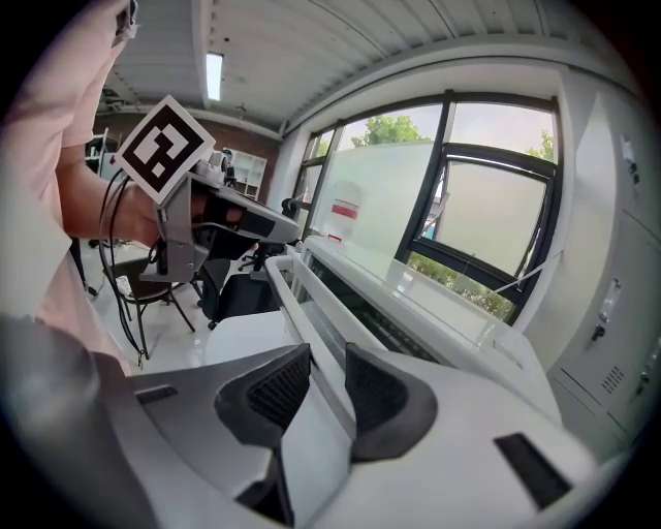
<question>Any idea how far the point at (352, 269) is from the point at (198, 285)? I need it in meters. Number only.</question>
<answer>1.728</answer>
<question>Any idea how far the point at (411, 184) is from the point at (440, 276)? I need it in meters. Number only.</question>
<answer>0.814</answer>
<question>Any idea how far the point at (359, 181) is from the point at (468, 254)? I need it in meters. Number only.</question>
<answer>1.350</answer>
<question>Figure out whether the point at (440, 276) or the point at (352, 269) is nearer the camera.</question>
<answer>point at (352, 269)</answer>
